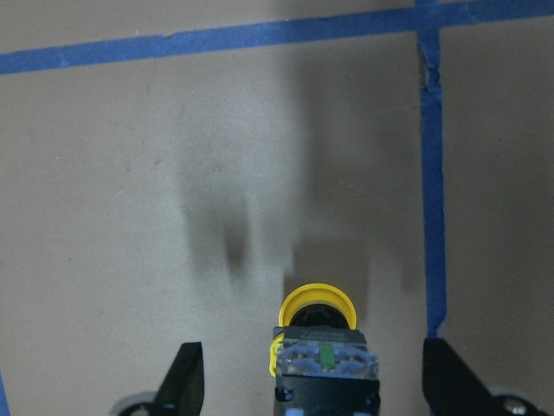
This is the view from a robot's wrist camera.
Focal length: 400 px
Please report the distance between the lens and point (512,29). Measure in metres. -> 0.182 metres
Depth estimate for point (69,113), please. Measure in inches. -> 7.7 inches
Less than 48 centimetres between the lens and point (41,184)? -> yes
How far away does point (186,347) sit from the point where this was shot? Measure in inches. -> 5.6 inches
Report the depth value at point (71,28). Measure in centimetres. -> 18.8 centimetres
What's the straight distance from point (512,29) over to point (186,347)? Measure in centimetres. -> 19.5 centimetres
